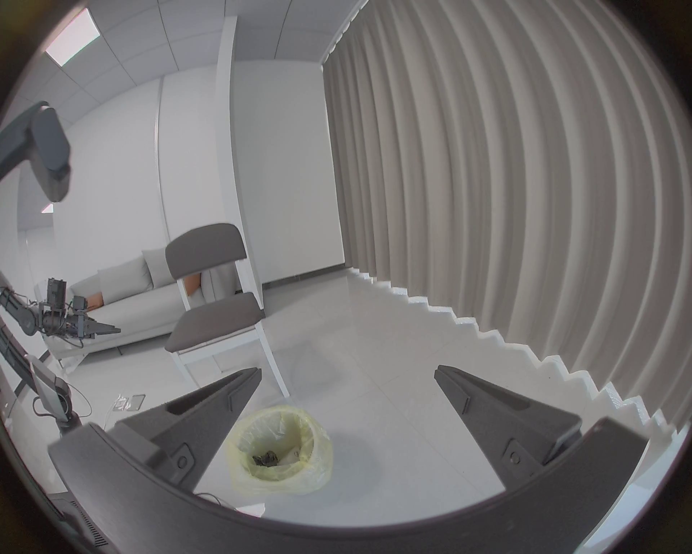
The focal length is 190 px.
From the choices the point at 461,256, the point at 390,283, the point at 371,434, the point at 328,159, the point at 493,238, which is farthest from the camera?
the point at 328,159

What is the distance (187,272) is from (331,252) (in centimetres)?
183.0

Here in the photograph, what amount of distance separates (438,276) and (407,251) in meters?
0.321

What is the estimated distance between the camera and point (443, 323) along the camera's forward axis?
1.156 m

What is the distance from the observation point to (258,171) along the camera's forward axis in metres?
1.859

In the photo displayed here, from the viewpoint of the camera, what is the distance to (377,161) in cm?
155.0

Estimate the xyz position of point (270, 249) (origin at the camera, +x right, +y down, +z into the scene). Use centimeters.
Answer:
(-88.6, -32.6, 209.7)

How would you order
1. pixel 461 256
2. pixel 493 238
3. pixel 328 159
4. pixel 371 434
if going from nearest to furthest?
pixel 371 434 → pixel 493 238 → pixel 461 256 → pixel 328 159

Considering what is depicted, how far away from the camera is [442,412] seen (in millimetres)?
577

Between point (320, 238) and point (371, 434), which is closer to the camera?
point (371, 434)

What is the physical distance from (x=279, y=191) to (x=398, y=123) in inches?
57.92

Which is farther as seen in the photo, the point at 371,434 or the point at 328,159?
the point at 328,159

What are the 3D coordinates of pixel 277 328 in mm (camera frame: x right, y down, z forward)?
(-546, 405, 1429)

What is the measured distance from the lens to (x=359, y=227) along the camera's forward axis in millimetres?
2041

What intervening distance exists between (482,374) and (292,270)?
2.095 meters

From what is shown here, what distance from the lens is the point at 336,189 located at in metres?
2.310

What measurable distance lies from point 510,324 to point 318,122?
289.7 centimetres

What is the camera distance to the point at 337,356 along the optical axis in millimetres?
1019

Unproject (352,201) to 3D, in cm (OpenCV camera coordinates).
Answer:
(7.9, -88.5, 208.9)

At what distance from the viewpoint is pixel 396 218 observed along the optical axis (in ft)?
4.985

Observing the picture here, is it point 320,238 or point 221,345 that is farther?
point 320,238

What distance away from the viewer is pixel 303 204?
217.7 centimetres

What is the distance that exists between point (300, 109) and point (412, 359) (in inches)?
115.80
